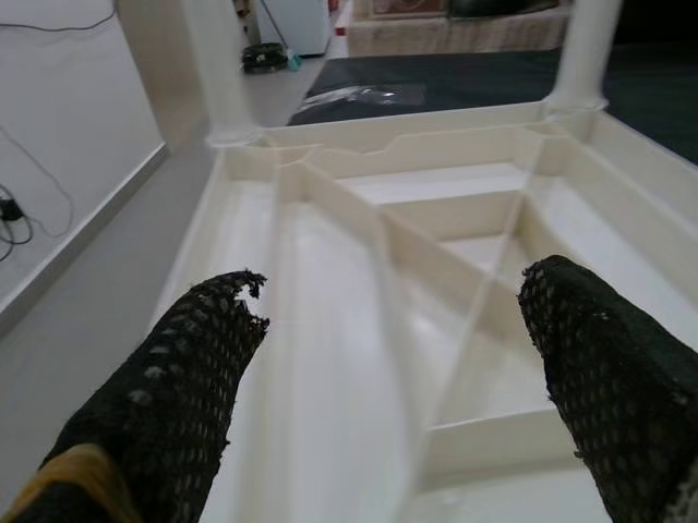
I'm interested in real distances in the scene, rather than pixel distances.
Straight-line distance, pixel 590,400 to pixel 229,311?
approximately 6.7cm
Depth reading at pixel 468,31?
approximately 88.6cm
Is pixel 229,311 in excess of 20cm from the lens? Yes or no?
no
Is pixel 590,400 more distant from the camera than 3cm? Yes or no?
yes
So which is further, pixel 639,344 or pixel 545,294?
pixel 545,294
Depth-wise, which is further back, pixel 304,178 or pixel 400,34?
pixel 400,34
